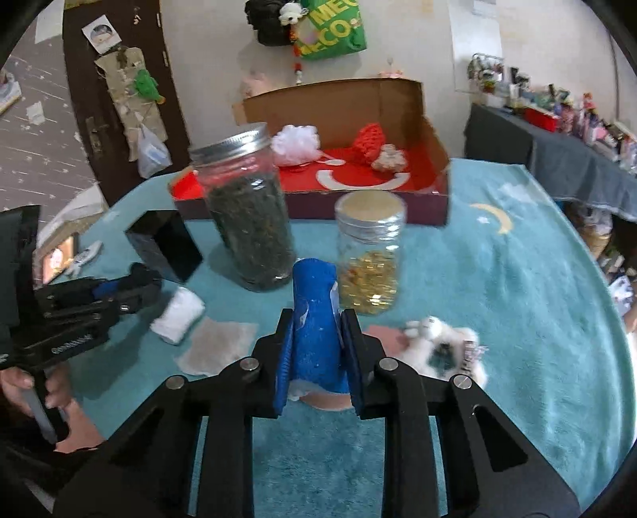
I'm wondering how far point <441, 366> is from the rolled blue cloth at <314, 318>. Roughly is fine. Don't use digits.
eight centimetres
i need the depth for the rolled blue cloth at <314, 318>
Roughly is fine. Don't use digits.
eleven centimetres
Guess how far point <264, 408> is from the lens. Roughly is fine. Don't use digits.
six centimetres
